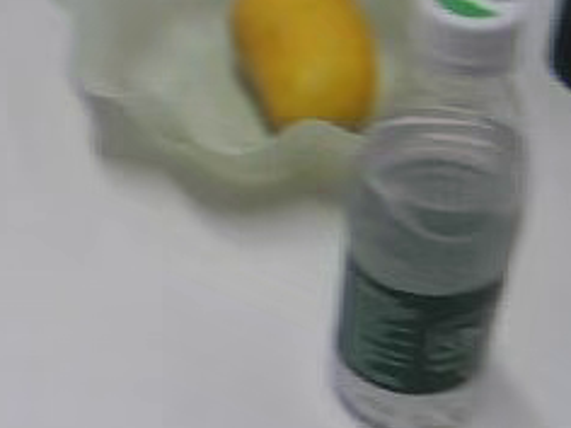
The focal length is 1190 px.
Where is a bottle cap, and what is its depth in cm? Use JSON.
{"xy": [470, 13], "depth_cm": 33.5}
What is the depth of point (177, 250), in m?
0.511
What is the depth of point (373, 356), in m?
0.414
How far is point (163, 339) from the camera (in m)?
0.474
